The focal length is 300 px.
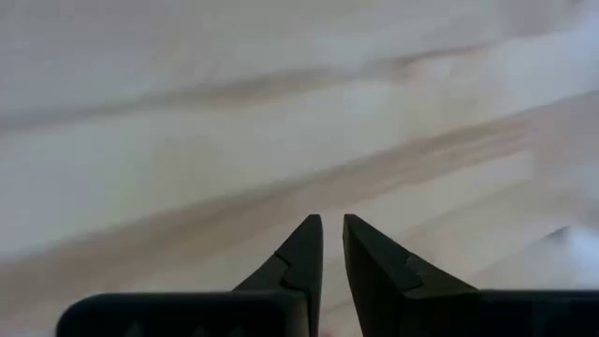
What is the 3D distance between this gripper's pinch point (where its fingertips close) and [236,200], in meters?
0.05

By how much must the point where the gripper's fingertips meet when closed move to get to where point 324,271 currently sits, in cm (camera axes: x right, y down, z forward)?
(0.1, 3.1, 4.1)

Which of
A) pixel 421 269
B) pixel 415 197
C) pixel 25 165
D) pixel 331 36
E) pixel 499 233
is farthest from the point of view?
pixel 499 233

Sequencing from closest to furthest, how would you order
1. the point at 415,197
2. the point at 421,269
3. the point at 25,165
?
the point at 421,269 → the point at 25,165 → the point at 415,197

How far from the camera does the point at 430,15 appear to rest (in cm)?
16.8

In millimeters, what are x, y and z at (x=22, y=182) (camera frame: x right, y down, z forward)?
(-97, 4, 104)

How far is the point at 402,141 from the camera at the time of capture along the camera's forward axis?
16.5cm

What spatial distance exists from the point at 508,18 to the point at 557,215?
146 mm

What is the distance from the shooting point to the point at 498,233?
7.80 inches

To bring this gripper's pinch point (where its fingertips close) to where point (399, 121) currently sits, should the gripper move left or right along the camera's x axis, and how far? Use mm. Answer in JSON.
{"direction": "right", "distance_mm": 42}

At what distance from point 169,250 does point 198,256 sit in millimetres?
12

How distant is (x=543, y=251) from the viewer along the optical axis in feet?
0.71

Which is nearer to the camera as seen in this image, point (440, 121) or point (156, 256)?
point (156, 256)

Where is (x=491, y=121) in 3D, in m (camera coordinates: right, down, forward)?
(0.121, -0.032, 0.191)

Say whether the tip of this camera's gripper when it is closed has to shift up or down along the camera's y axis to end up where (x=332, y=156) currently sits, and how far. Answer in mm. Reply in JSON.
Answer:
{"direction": "up", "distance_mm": 26}

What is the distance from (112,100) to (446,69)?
170mm

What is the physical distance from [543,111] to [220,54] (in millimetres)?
220

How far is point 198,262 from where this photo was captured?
0.13 metres

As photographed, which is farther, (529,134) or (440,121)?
(529,134)

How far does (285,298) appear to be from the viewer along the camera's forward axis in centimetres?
3.6

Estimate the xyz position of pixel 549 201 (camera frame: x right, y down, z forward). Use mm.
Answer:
(180, 22, 217)

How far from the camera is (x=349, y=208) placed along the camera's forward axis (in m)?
0.15

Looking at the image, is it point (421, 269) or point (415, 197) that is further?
point (415, 197)

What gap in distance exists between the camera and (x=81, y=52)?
10.9 cm

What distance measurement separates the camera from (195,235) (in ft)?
0.42

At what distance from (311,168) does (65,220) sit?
0.10 m

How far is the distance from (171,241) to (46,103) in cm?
6.7
